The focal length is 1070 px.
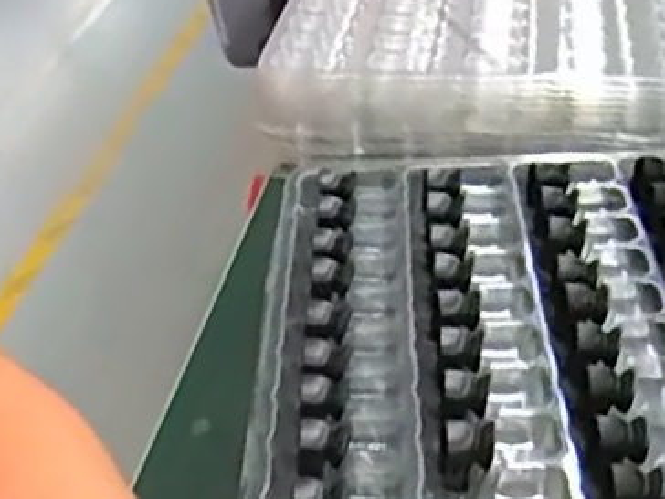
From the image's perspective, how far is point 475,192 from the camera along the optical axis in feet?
1.588

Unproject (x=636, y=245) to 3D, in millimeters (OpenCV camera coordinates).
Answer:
(123, -1, 430)

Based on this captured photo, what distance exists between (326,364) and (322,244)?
0.078 meters

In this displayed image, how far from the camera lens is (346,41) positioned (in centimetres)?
59.3

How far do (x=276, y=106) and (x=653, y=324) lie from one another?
23.3cm

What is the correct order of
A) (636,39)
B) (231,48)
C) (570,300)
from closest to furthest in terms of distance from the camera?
(570,300)
(636,39)
(231,48)

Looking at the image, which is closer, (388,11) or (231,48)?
(388,11)

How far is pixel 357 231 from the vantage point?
46.1cm

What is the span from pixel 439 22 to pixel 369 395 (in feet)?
1.012

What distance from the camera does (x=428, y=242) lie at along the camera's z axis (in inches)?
17.50

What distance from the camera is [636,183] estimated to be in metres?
0.471

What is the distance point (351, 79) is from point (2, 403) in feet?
0.862

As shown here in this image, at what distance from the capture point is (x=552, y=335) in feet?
1.301

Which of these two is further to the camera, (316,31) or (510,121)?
(316,31)

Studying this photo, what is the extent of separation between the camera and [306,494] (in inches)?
12.87

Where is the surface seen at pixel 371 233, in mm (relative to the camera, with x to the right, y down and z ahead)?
(17, -7, 462)

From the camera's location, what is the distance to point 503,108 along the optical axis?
1.696 feet

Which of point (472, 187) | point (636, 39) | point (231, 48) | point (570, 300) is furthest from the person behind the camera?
point (231, 48)

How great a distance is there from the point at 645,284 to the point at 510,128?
0.134 m

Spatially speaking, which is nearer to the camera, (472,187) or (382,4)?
(472,187)

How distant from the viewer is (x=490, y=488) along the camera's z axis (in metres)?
0.342

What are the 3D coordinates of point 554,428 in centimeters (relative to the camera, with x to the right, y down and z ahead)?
(7.3, 5.9, 34.7)

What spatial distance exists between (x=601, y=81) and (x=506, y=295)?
15.3 cm
